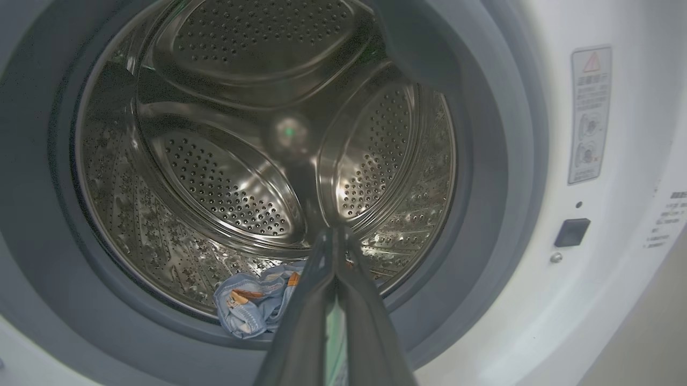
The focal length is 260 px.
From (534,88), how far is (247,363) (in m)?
0.283

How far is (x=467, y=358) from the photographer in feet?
0.598

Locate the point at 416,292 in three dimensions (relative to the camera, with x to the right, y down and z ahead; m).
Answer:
(0.064, 0.092, 0.229)

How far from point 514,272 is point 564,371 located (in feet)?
0.347

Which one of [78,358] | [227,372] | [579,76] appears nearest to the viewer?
[579,76]

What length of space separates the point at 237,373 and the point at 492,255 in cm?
21.7

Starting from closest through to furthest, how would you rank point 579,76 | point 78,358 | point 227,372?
point 579,76
point 78,358
point 227,372

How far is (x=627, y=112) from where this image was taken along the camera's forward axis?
0.385ft

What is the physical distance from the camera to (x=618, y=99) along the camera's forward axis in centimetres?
11.4

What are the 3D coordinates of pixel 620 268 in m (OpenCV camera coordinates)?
(0.175, 0.051, 0.156)

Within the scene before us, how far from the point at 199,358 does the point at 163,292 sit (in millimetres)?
71

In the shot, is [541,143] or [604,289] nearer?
[541,143]

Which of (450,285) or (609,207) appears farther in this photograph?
(450,285)

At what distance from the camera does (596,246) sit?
15.3 centimetres

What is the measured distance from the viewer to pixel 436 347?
0.611ft

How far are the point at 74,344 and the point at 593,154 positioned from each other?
306 millimetres

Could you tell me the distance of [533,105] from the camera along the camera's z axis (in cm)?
11.1

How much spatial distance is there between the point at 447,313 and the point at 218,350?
7.73 inches

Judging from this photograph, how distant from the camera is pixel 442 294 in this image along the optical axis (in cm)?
20.0

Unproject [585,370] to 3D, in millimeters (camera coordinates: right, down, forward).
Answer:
(179, 135, 181)

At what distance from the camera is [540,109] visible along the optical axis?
0.366 feet

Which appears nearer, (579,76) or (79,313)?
(579,76)

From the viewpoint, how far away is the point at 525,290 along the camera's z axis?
16.1 cm
